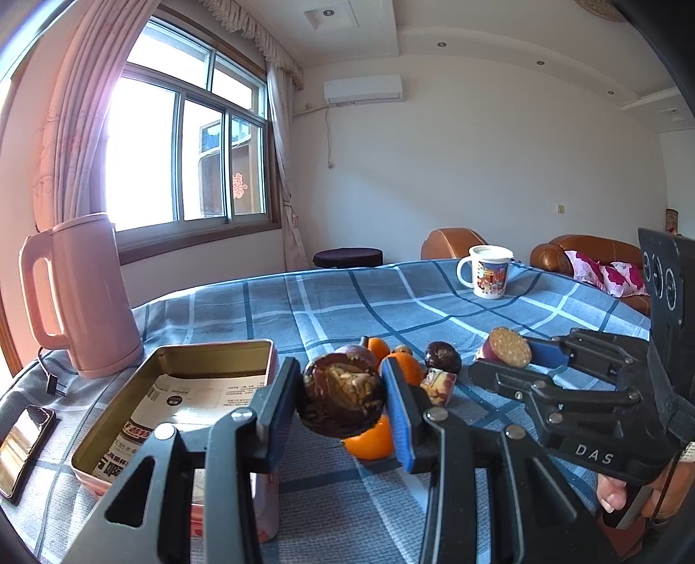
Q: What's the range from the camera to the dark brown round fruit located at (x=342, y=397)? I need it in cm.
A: 10
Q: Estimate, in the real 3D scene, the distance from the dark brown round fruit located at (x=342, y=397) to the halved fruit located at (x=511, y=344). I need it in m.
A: 0.12
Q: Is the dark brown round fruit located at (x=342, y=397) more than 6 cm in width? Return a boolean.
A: false
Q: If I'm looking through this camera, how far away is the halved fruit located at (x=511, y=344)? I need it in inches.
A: 6
